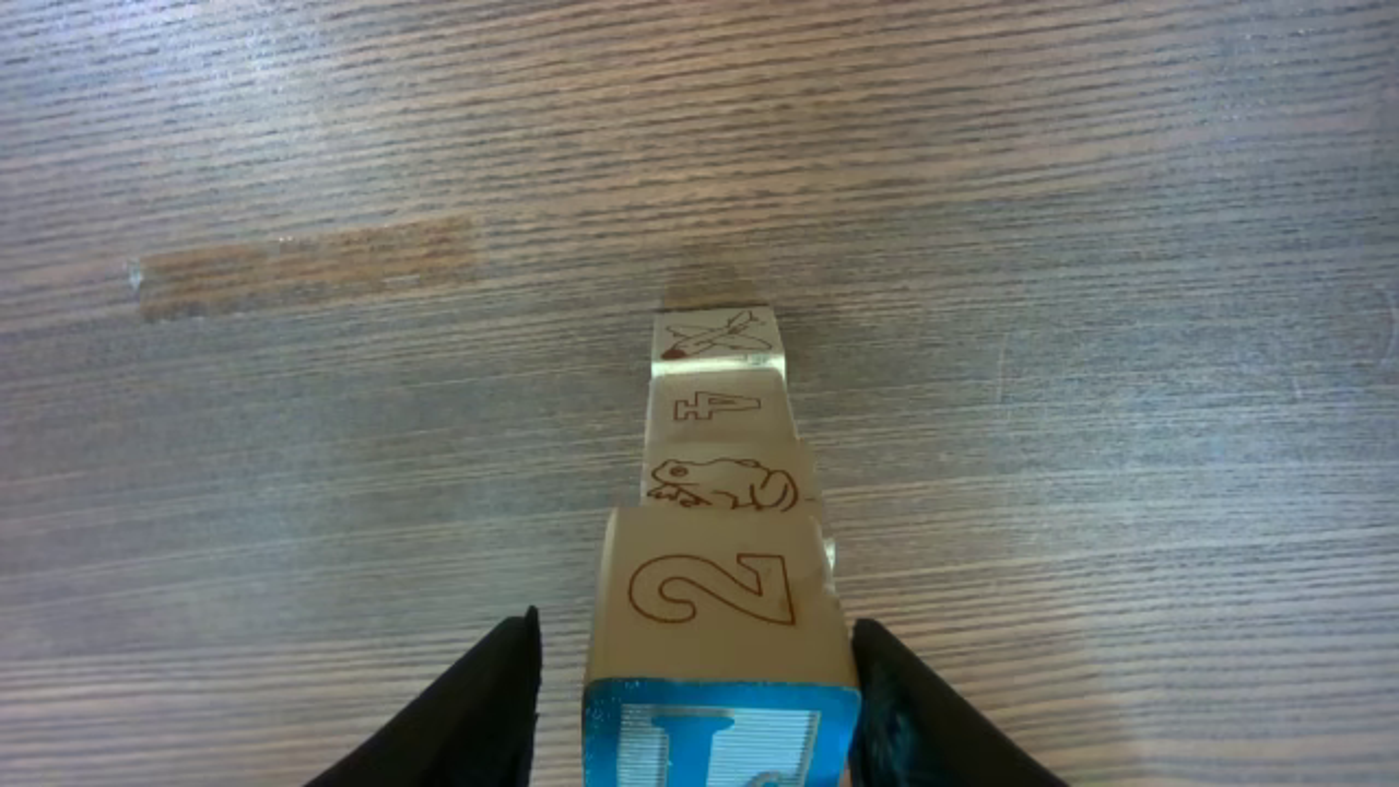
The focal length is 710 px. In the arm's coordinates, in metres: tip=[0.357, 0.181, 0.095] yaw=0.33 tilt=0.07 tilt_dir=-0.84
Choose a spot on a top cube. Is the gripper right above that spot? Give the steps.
Top cube: at (715, 339)
Going straight down, the gripper lands at: (691, 652)
Gap right in the image ≈ 0.008 m
Gap up in the image ≈ 0.007 m
Image right, in the arm's axes = (cos(yaw), sin(yaw)) = (cos(0.33), sin(0.33)) = (0.946, 0.324)
Image up, in the arm's axes = (-sin(yaw), cos(yaw)) = (-0.324, 0.946)
Move = gap right × image right + gap up × image up = 0.008 × (0.946, 0.324) + 0.007 × (-0.324, 0.946) = (0.005, 0.009) m
Target = tip + move = (0.357, 0.181) + (0.005, 0.009) = (0.362, 0.190) m
Length of the move = √(0.005² + 0.009²) = 0.010 m
Lined up (within 0.02 m)? 0.010 < 0.02, so yes
